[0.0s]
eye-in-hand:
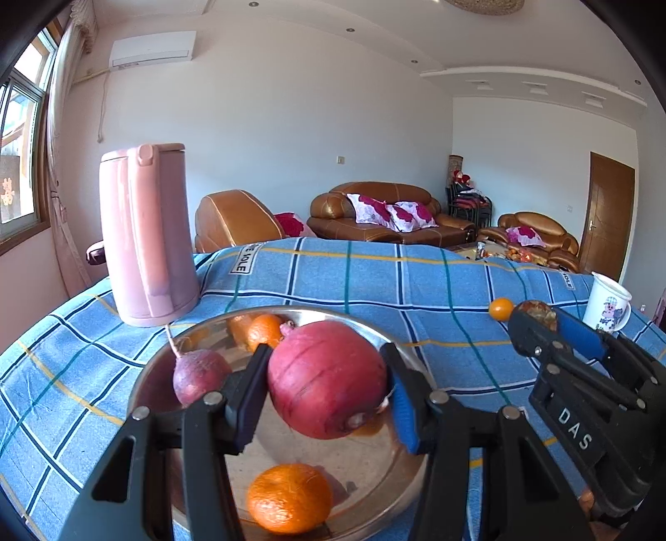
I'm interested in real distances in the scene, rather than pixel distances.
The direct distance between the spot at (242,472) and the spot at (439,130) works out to 4.69 m.
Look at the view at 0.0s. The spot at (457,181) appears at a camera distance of 3.43 m.
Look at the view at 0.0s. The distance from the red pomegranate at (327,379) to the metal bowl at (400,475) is 0.11 m.
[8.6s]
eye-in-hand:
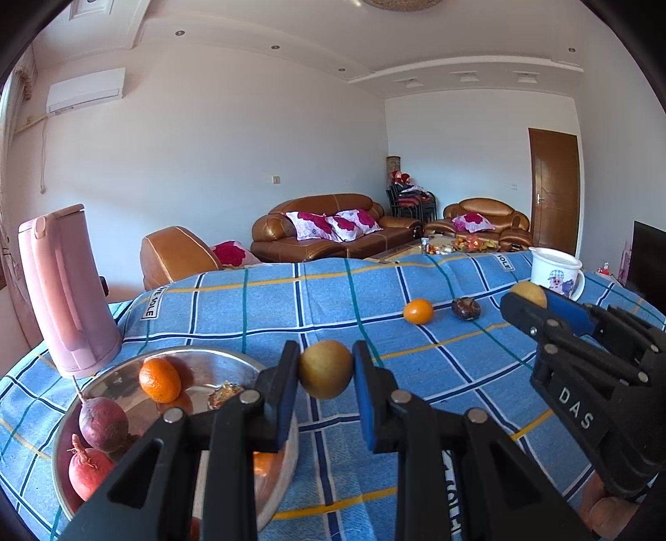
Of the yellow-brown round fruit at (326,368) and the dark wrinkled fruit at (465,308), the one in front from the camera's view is the yellow-brown round fruit.
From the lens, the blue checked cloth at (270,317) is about 0.34 m away.
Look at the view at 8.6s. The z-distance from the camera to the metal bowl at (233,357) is 0.22 m.
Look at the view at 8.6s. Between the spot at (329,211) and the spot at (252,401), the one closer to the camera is the spot at (252,401).
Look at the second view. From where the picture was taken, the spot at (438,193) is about 3.79 m away.
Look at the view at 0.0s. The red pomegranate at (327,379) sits 0.08 m from the camera.
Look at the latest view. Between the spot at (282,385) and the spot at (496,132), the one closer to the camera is the spot at (282,385).
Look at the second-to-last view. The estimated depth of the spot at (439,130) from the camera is 3.40 m.
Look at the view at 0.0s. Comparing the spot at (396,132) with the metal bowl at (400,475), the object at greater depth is the spot at (396,132).
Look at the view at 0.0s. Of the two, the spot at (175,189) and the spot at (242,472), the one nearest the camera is the spot at (242,472).
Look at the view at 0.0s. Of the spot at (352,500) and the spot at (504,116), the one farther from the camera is the spot at (504,116).
